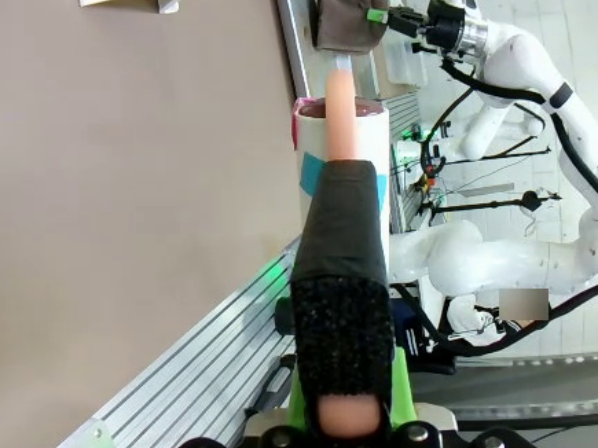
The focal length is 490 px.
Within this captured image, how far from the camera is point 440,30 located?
83.8 cm

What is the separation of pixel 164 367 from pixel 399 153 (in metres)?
1.657

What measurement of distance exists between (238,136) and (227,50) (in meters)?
0.115

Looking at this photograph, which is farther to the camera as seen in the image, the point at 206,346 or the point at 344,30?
the point at 344,30

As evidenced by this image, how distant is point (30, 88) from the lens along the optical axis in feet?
1.122

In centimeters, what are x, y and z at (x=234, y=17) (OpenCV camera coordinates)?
(-8.9, -28.1, 63.4)

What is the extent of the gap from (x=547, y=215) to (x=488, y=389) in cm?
151.6

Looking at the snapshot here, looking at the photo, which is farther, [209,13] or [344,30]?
[344,30]

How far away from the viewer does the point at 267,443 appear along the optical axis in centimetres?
9.9

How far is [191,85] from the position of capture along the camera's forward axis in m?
0.543

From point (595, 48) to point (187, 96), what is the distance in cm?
358.7

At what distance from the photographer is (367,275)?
9.0 cm

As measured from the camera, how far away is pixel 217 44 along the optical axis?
1.949 feet

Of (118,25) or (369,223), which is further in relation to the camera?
(118,25)

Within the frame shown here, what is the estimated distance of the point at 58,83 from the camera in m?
0.367

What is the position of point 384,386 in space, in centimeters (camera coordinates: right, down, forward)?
(1.7, 3.3, 9.7)

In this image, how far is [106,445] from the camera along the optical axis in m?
0.530

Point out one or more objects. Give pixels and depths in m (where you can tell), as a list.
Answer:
- brown cloth (349, 13): 0.864 m
- white cylinder (367, 135)
- brown table (50, 239): 0.356 m
